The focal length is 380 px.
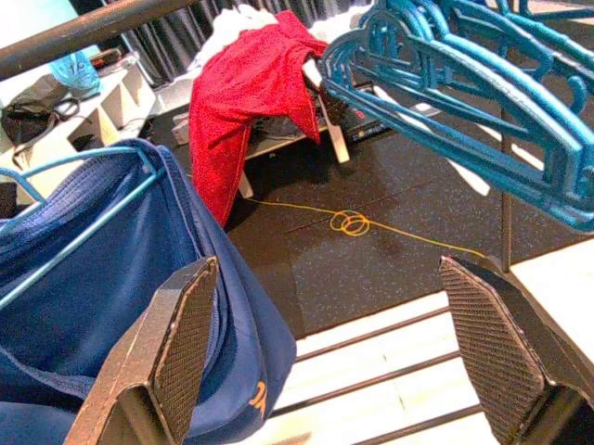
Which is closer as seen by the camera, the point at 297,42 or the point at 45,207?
the point at 45,207

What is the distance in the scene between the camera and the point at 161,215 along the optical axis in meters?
0.416

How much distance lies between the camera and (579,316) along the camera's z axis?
2.818 ft

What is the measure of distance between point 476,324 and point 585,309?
3.315 feet

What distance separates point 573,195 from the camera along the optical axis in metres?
0.152

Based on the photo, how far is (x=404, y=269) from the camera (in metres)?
1.099

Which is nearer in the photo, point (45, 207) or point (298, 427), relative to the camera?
point (45, 207)

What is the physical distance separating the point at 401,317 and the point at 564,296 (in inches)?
15.14

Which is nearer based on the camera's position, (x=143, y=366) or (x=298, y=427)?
(x=143, y=366)

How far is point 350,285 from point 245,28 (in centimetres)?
118.1

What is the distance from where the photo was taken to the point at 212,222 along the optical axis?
43.9cm

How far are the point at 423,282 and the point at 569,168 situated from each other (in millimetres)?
949

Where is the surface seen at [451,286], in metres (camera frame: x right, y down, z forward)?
(0.044, 0.019, 0.107)

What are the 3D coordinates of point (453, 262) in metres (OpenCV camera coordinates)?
(0.044, 0.012, 0.105)

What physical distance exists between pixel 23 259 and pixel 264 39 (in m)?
1.376

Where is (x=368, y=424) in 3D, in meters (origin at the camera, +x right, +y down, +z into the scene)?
(0.162, 0.452, 0.836)

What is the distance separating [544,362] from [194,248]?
394 millimetres

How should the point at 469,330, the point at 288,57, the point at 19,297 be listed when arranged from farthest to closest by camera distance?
1. the point at 288,57
2. the point at 19,297
3. the point at 469,330

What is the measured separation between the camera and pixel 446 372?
0.865 m

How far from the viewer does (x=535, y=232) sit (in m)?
1.049

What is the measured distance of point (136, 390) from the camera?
6.7 centimetres

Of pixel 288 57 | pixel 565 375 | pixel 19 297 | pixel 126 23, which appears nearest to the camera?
pixel 565 375

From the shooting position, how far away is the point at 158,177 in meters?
0.406
